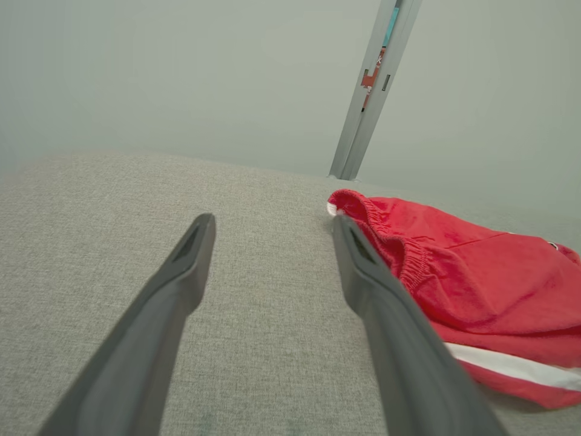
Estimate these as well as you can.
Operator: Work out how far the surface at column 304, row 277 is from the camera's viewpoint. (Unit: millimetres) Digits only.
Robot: 257
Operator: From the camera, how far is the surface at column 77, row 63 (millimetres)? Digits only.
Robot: 585
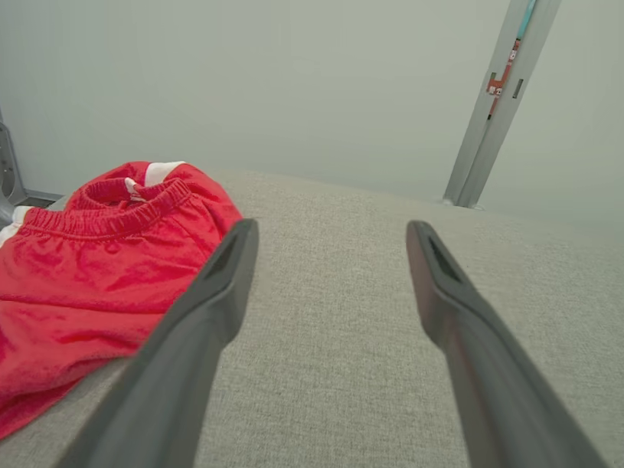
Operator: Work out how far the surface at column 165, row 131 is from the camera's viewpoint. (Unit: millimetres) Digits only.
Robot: 771
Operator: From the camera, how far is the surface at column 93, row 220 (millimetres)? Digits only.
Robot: 273
